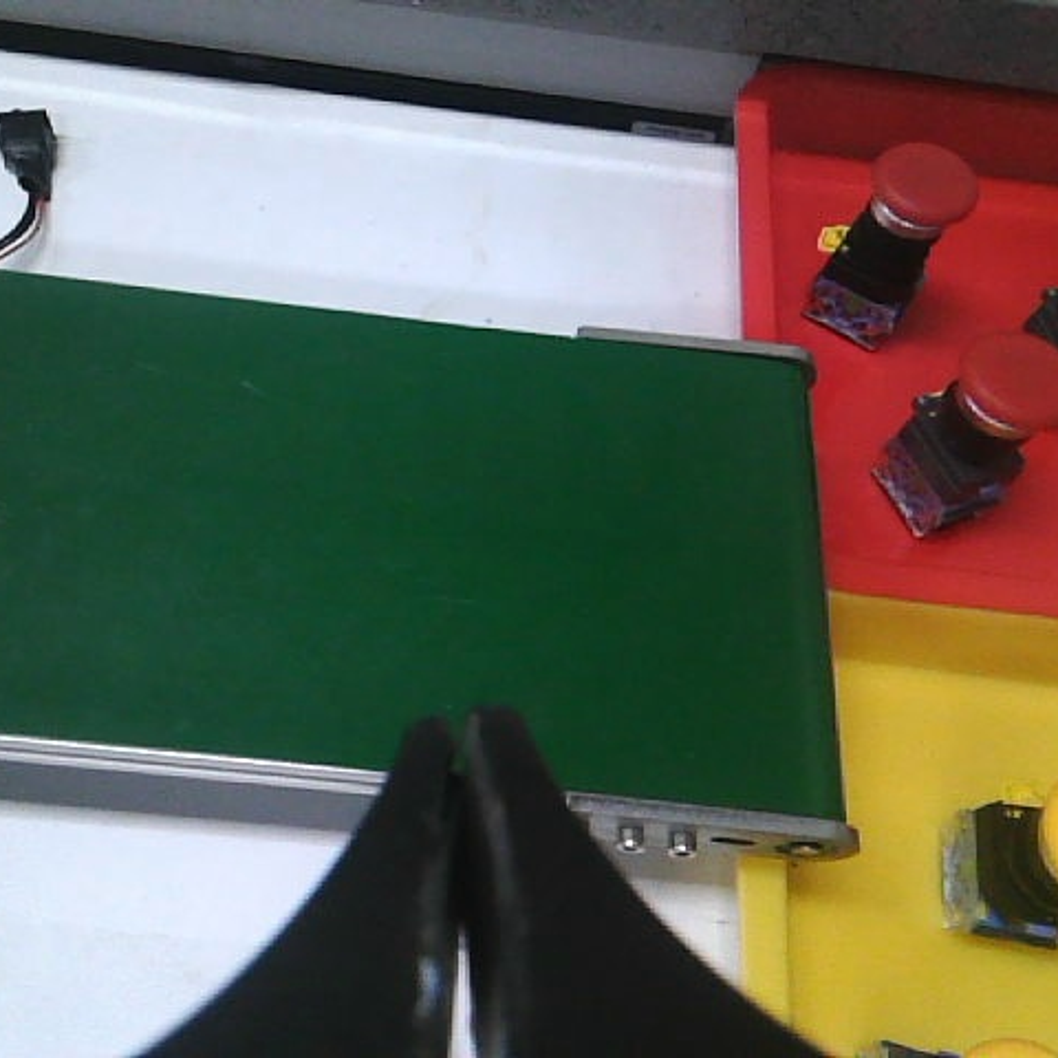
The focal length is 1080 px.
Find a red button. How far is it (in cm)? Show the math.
Position in the image: (922, 181)
Edge pixels: (873, 185), (977, 185)
Apparent size = 977 - 873 = 104 px
Real size ≈ 3.5 cm
Depth = focal length · real size / apparent size = 1080 · 3.5 / 104 = 36.3 cm
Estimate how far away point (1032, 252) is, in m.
0.476
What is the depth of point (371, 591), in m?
0.305
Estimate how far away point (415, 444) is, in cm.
33.0
